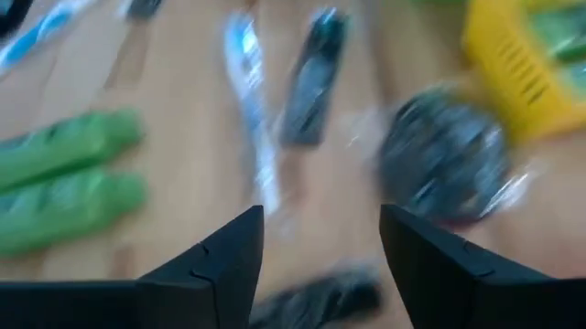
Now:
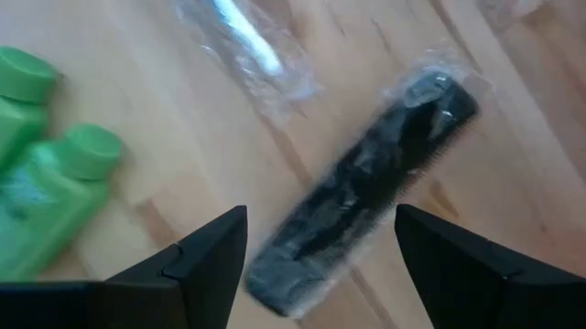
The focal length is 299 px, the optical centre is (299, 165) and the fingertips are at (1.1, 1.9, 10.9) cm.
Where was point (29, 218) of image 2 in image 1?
[43, 212]
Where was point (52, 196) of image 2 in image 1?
[77, 206]
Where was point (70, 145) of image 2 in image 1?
[114, 181]
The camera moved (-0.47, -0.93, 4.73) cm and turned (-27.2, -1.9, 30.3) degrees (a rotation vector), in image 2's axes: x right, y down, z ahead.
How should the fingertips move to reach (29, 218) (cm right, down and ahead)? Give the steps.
In image 1: (43, 212)
Lens distortion: small
With the camera's turn undone = (43, 212) rotated by (27.2, 1.9, -30.3) degrees = (92, 188)
Shift in x = 92 - 29 = 63 px
Pixels from centre = 92 - 299 = -207 px
Depth = (focal length × move right - pixels from centre × move ahead) / shift = (299 × (-0.47) - (-207) × 4.73) / 63 = (-140.53 - (-979.11)) / 63 = 838.58 / 63 = 13.3 cm
Right of the camera ≈ -12.2 cm
Down from the camera ≈ 2.4 cm
Offset = (right, down, depth) - fingertips = (-12.2, 2.4, 13.3) - (1.1, 1.9, 10.9) = (-13.3, 0.5, 2.4) cm
Between the fingers? no
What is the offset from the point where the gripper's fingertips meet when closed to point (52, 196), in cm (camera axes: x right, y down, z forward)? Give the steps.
In image 1: (77, 206)
Lens distortion: small
With the camera's turn undone = (77, 206) rotated by (27.2, 1.9, -30.3) degrees = (112, 169)
Shift in x = 112 - 52 = 60 px
Pixels from centre = 112 - 299 = -187 px
Depth = (focal length × move right - pixels from centre × move ahead) / shift = (299 × (-0.47) - (-187) × 4.73) / 60 = (-140.53 - (-884.51)) / 60 = 743.98 / 60 = 12.4 cm
Right of the camera ≈ -10.4 cm
Down from the camera ≈ 1.3 cm
Offset = (right, down, depth) - fingertips = (-10.4, 1.3, 12.4) - (1.1, 1.9, 10.9) = (-11.5, -0.6, 1.5) cm
Between the fingers? no
